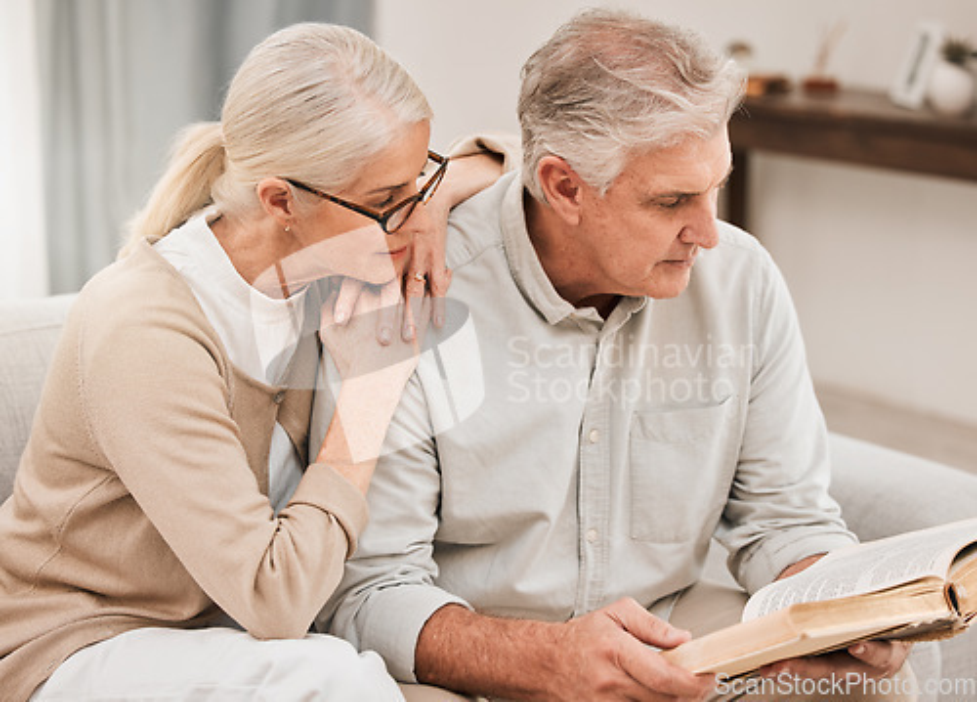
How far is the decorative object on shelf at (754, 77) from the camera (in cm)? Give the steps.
Edges: (728, 43), (784, 93)
Physical size ≈ 21.0 cm
Size in pixels = sqrt((784 - 728)^2 + (93 - 43)^2) = 75 px
Focal length ≈ 1220 px
Depth = focal length * physical size / size in pixels = 1220 * 21.0 / 75 = 341.6 cm
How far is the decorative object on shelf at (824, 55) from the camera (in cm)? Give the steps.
Edges: (837, 20), (826, 95)
Physical size ≈ 21.2 cm
Size in pixels = sqrt((837 - 826)^2 + (95 - 20)^2) = 76 px
Depth = focal length * physical size / size in pixels = 1220 * 21.2 / 76 = 340.3 cm
